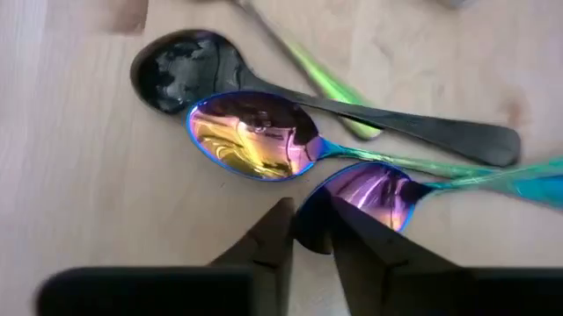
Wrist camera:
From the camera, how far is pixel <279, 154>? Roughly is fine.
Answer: 4in
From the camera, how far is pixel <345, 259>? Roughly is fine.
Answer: 3in
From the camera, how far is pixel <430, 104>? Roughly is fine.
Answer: 5in
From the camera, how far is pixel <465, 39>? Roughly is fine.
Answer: 5in
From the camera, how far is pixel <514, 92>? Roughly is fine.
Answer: 5in
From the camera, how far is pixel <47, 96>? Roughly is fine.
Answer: 5in
